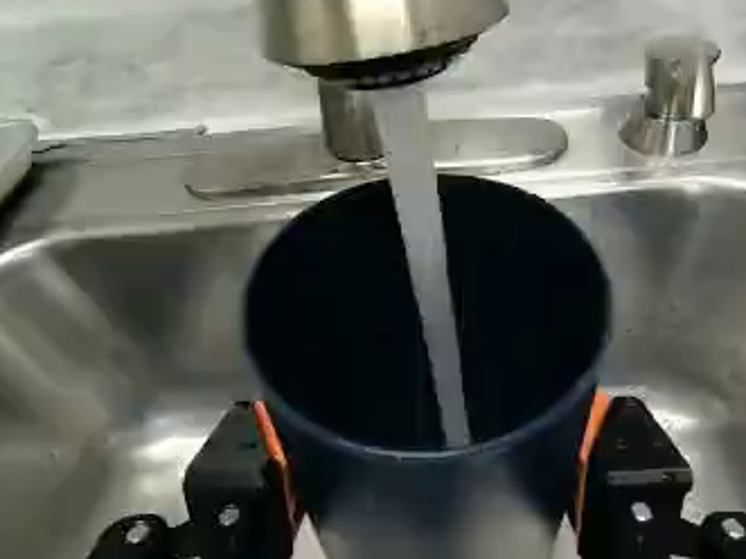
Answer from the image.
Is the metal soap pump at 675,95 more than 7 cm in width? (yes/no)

No.

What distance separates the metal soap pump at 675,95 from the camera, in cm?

33.5

